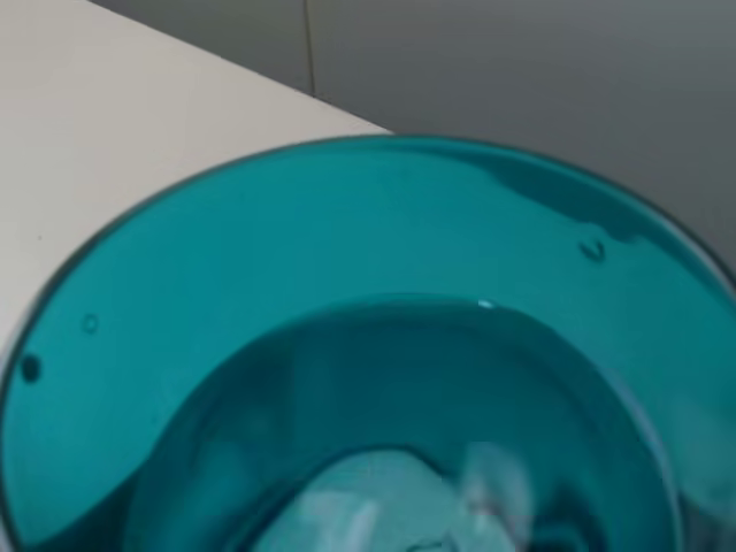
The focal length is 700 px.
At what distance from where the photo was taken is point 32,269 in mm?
329

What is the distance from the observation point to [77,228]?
0.35m

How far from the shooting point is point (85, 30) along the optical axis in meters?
0.47

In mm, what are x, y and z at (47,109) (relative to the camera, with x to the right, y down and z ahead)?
(-187, -98, 411)

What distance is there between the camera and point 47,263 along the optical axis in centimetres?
33.1

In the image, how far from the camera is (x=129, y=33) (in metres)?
0.47

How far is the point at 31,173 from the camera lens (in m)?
0.37

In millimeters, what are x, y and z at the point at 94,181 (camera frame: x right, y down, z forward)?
(-144, -51, 369)

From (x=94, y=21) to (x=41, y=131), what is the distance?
0.400ft

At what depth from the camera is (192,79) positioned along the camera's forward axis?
431mm

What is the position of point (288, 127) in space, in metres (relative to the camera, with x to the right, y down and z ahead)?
(-0.047, -0.086, 0.399)

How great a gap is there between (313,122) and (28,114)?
165 millimetres

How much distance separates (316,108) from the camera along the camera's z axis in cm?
41.0

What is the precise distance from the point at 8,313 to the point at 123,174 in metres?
0.10

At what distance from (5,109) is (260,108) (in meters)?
0.15

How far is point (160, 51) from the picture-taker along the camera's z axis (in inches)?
17.82

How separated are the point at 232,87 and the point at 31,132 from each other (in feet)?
0.38

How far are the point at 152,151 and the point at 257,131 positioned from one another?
0.06m
